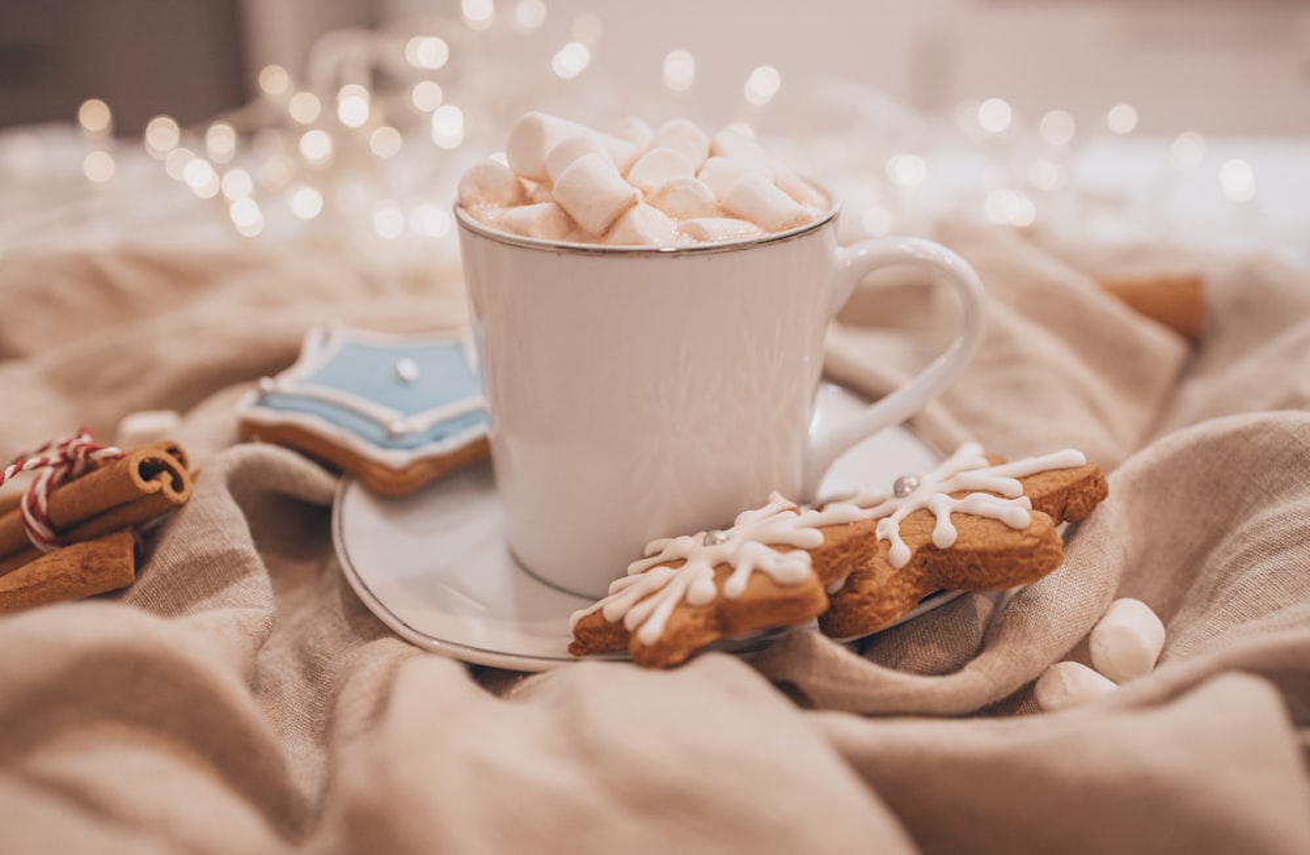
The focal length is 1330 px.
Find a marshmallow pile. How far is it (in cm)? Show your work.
Pixel: (636, 186)
Edge pixels: (463, 178), (827, 199)
Span in pixels = √((827 - 463)² + (199 - 178)²) = 365 px
Physical span ≈ 7.7 cm
Depth = focal length × physical span / span in pixels = 1330 × 7.7 / 365 = 28.1 cm
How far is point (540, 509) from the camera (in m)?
0.301
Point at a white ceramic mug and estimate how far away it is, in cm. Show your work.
Pixel: (668, 381)
Edge pixels: (491, 436), (979, 287)
Span in pixels = √((979 - 491)² + (436 - 287)²) = 510 px
Physical span ≈ 11.0 cm
Depth = focal length × physical span / span in pixels = 1330 × 11.0 / 510 = 28.7 cm
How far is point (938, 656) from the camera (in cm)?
27.4
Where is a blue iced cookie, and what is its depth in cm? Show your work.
Pixel: (374, 405)
Edge pixels: (243, 397), (486, 413)
Span in pixels = √((486 - 243)² + (413 - 397)²) = 244 px
Physical span ≈ 6.6 cm
Depth = focal length × physical span / span in pixels = 1330 × 6.6 / 244 = 36.0 cm
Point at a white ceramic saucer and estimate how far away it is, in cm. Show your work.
Pixel: (485, 583)
Edge pixels: (354, 588), (941, 457)
Span in pixels = √((941 - 354)² + (588 - 457)²) = 601 px
Physical span ≈ 14.0 cm
Depth = focal length × physical span / span in pixels = 1330 × 14.0 / 601 = 31.0 cm
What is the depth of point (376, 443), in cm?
34.3
